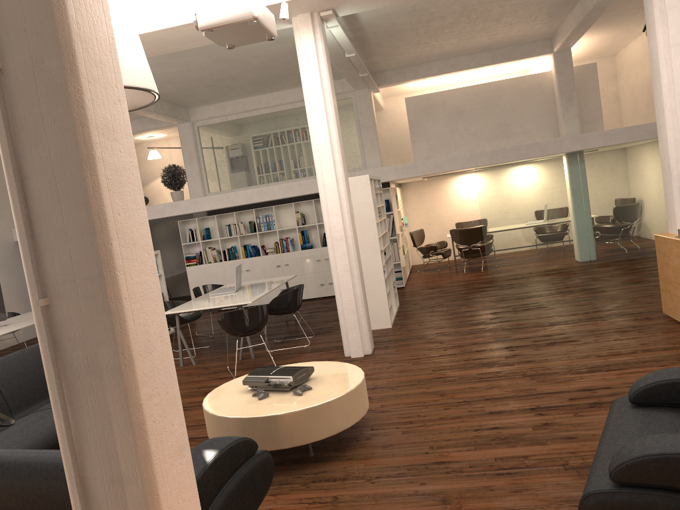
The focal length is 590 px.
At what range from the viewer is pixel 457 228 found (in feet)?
58.1

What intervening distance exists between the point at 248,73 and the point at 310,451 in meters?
9.26

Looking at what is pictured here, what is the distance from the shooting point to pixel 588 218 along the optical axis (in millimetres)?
13593

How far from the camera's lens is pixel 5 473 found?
3.36m

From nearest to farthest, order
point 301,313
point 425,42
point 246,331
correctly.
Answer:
point 246,331, point 425,42, point 301,313

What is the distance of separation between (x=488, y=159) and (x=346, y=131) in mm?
3690

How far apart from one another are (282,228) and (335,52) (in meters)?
5.60

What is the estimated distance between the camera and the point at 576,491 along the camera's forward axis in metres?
4.19

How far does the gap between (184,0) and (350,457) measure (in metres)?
6.21

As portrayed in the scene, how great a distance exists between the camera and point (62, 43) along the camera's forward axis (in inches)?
89.6

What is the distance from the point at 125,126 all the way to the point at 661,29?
24.8 ft

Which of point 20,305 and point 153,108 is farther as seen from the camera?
point 20,305

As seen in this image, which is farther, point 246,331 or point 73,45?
point 246,331

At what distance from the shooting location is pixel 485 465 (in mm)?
4787

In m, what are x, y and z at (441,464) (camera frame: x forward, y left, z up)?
(4.91, -0.85, -1.75)

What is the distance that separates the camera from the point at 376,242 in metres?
10.2

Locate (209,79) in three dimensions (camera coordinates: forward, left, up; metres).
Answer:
(12.57, 2.78, 3.75)

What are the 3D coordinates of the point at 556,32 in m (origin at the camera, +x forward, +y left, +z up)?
(13.21, -4.85, 4.98)

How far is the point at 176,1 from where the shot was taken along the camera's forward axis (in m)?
7.89

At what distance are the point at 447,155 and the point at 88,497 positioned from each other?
533 inches

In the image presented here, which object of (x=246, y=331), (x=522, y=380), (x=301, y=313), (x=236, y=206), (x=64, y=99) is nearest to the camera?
(x=64, y=99)

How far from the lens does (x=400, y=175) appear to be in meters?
13.8

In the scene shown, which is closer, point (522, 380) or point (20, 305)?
point (522, 380)
